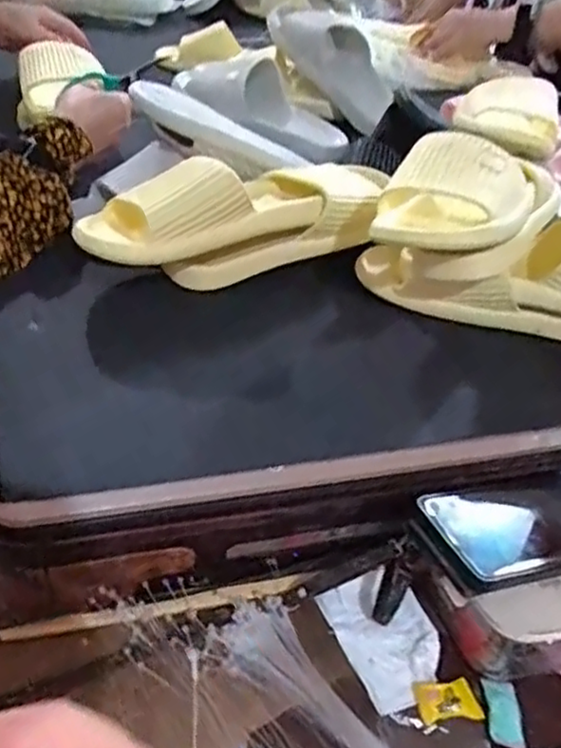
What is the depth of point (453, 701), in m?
0.437
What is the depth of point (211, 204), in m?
0.545
